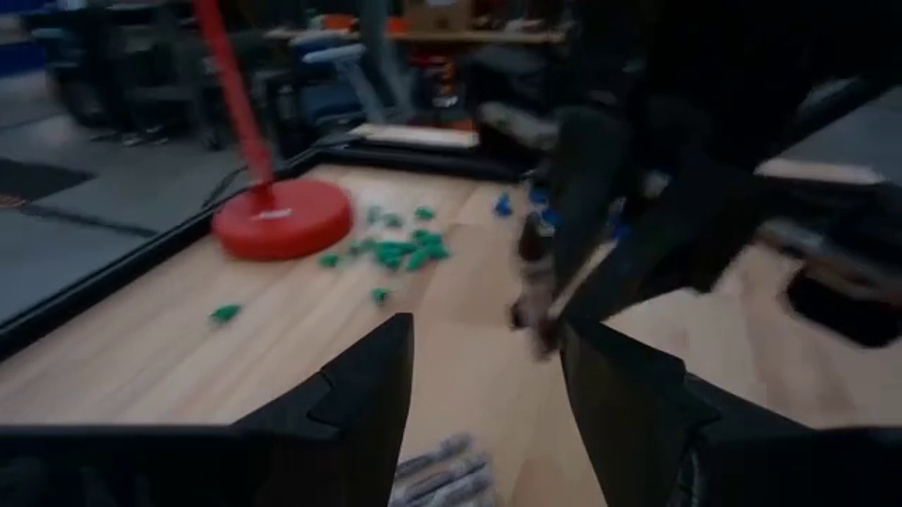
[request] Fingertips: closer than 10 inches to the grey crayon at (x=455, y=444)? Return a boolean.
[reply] True
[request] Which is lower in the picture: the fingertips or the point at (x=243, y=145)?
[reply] The fingertips
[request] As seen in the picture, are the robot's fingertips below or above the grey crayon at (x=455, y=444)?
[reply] Above
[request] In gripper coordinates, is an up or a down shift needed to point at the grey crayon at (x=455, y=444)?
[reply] Down
